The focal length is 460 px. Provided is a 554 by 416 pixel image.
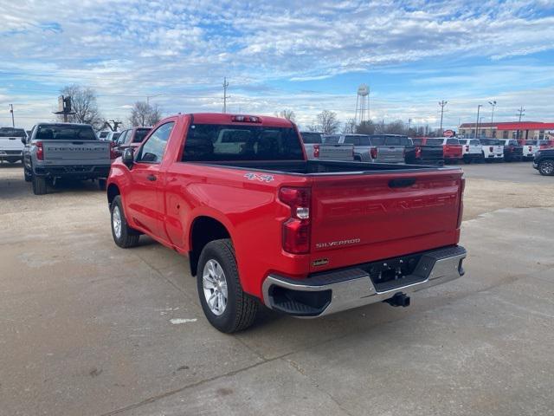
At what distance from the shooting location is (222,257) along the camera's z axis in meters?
3.97

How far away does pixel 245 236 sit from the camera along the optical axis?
3611 mm

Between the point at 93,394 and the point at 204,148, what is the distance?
2.79 metres

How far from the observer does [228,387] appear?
3.30 m

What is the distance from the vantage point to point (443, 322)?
448cm

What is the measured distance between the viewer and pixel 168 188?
4.93 metres

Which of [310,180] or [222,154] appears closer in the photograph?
[310,180]

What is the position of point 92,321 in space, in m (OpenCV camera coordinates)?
(-1.75, 1.08, 4.39)

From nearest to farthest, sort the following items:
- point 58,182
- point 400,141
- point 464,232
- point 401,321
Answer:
point 401,321 < point 464,232 < point 58,182 < point 400,141

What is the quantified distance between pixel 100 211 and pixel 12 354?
23.0 feet

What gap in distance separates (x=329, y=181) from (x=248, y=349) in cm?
163

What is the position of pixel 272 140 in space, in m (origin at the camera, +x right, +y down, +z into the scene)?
(-0.06, -0.81, 5.59)

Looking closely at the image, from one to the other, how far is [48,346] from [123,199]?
2.94 metres

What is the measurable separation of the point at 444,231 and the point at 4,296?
4577 millimetres

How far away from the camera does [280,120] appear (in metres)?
5.75

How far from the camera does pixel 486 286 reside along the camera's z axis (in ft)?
18.1

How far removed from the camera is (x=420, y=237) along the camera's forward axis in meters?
3.96

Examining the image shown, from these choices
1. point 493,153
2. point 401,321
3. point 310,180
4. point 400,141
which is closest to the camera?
point 310,180

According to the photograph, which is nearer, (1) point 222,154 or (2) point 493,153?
(1) point 222,154

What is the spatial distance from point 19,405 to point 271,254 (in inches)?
76.5

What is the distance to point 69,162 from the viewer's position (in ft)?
41.0

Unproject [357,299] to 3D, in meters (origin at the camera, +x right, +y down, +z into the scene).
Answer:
(0.59, 0.67, 3.39)
